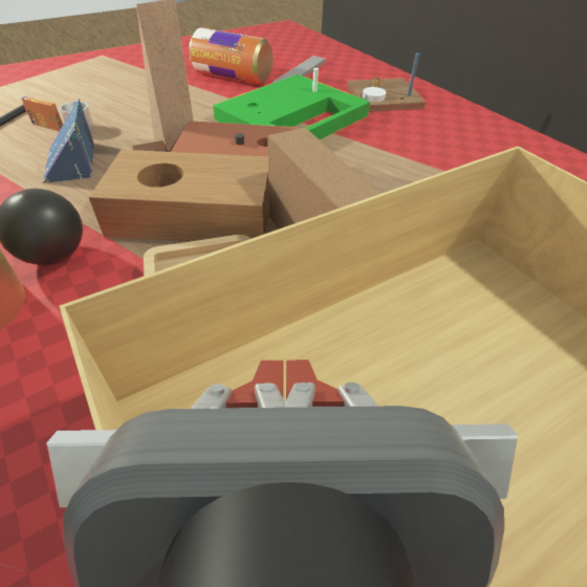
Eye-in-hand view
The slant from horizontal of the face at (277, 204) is 90°.
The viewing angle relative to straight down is 44°.
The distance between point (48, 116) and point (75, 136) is 0.148 metres.
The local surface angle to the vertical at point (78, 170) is 0°.
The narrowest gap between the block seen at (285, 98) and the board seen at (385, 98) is 0.005 metres.
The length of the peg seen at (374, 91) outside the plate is 0.008 metres.
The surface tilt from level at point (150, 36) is 90°.
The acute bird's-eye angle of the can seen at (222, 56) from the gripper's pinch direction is 25°.
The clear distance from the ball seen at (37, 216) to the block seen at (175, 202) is 0.013 metres.
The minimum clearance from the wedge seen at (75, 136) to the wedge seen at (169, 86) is 0.075 metres.
